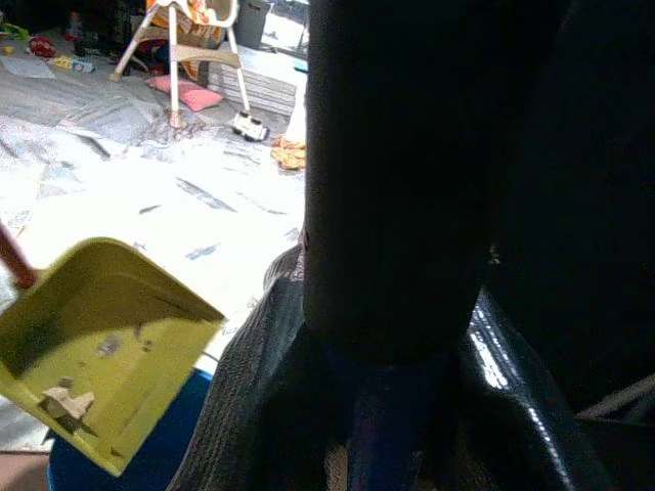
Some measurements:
**is the dustpan @ (98, 348) further away than 1 metre from cam
Answer "none" if you can't see it.**
Nope

**What depth does the camera see the spot at pixel (78, 371) at?**
~0.617 metres

